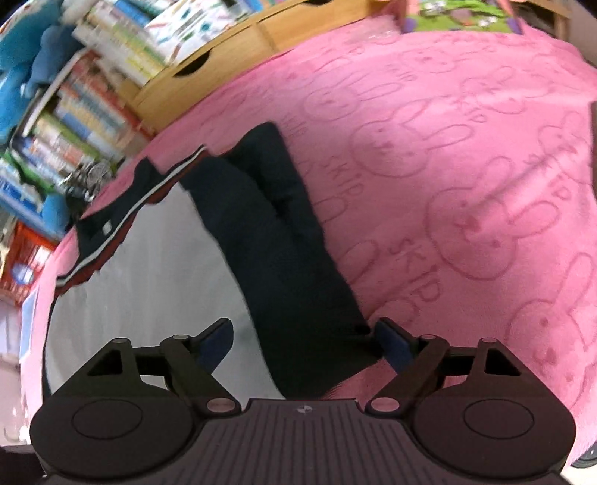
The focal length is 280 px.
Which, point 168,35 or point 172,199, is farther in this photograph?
point 168,35

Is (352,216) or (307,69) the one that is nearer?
(352,216)

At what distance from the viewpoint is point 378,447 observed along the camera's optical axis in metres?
0.04

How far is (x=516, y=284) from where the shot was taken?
5.32 inches

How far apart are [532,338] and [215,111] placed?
0.44 meters

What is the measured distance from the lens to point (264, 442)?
0.04 metres

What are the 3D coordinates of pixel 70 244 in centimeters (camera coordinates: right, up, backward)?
(-46.8, 3.0, -41.9)

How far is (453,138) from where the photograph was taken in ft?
0.63

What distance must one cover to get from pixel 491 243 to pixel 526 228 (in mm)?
30

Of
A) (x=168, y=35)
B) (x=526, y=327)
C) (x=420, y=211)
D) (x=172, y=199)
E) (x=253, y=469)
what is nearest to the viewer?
(x=253, y=469)

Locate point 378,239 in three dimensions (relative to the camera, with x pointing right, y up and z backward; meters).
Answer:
(0.050, 0.013, -0.185)

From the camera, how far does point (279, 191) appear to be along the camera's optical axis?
0.21 metres

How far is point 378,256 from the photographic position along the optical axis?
180 millimetres

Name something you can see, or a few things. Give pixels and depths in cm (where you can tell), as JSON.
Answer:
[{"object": "blue plush toy", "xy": [27, 56]}, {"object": "wooden shelf", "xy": [231, 41], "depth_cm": 32.6}]

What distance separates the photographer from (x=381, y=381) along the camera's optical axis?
0.14 m

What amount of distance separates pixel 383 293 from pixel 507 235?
93 mm

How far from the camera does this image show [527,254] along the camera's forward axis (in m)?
0.14

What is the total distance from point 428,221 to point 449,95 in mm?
145
